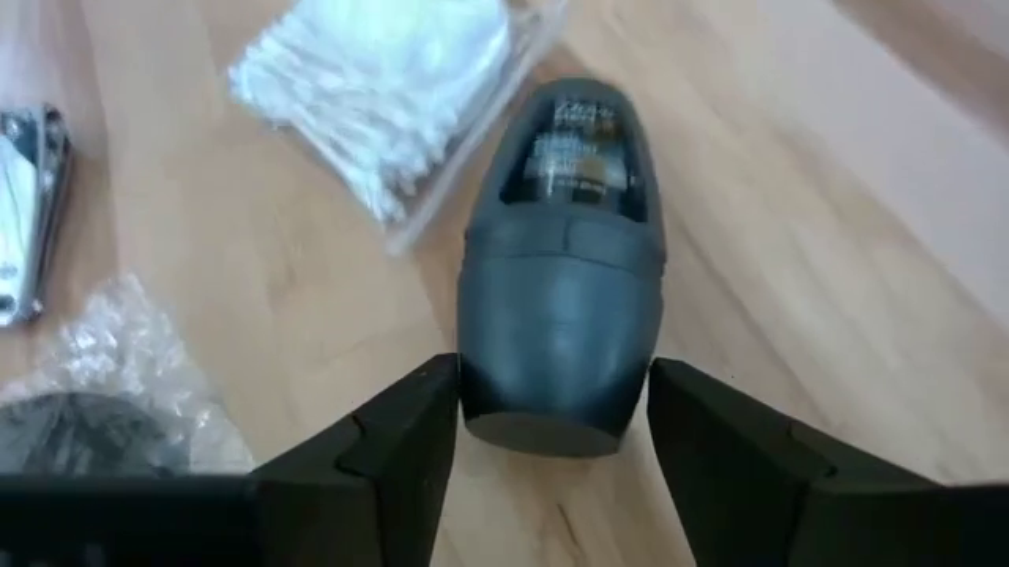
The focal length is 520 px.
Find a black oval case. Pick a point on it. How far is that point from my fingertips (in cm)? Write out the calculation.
Where the fingertips would meet: pixel (554, 373), depth ≈ 10.9 cm
Black oval case: pixel (560, 268), depth ≈ 9.9 cm
Ahead = object depth - fingertip depth = 9.9 - 10.9 = -1.0 cm
Right of the fingertips ≈ 0.0 cm
Down from the fingertips ≈ -2.2 cm
Total distance = √(ahead² + right² + down²) = √((-1.0)² + 0.0² + (-2.2)²) = 2.4 cm
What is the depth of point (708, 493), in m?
0.08
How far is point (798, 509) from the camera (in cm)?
5.9
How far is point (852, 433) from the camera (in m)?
0.12
